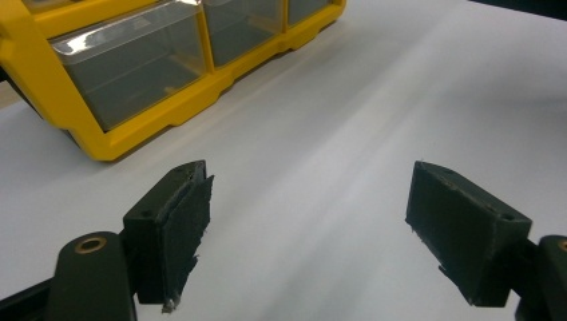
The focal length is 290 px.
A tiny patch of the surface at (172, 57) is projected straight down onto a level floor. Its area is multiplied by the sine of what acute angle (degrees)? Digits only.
5
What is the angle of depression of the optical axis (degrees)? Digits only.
50
